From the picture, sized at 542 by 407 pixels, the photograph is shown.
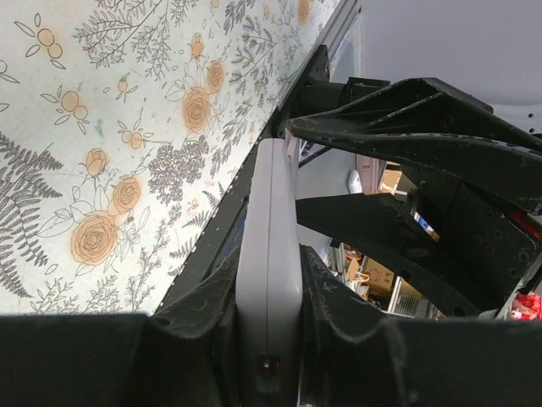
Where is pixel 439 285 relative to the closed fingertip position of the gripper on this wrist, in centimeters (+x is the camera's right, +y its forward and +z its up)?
(8.5, 3.5, -2.2)

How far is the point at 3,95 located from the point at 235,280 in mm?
181

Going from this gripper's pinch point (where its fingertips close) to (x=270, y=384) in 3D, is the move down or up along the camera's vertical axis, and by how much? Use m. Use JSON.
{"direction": "down", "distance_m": 0.025}

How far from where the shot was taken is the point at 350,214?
0.218 meters

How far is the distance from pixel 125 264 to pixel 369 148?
8.94 inches

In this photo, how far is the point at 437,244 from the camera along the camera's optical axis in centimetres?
20.3

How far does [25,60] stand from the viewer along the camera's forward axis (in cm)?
20.2

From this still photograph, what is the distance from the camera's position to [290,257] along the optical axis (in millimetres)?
97

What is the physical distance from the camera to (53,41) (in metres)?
0.213

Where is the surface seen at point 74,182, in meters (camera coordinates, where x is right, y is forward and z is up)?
(-0.131, 0.245, 0.014)

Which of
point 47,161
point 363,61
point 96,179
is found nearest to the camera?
point 47,161

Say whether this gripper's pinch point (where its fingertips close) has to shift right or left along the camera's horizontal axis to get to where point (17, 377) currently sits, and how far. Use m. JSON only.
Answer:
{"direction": "left", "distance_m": 0.024}

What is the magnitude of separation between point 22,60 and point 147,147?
10.8cm

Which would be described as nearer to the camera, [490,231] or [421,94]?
[490,231]

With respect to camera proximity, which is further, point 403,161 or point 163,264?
point 163,264

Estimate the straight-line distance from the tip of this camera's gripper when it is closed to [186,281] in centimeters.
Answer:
26.4

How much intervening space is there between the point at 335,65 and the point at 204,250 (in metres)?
0.431

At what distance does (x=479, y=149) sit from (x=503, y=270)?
61 mm

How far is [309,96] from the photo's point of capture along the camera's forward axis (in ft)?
1.718

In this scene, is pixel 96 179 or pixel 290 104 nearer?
pixel 96 179

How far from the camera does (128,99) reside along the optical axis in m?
0.270

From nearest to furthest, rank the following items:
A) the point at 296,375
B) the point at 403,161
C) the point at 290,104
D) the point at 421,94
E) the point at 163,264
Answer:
the point at 296,375 < the point at 403,161 < the point at 421,94 < the point at 163,264 < the point at 290,104

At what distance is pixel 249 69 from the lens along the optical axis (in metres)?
0.407

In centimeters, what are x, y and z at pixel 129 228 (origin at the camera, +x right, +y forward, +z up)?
(-11.5, 29.9, -2.0)

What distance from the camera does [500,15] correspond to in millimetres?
633

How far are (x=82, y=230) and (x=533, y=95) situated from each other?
839 millimetres

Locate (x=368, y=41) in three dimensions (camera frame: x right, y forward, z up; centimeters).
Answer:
(21.1, 77.8, 34.8)
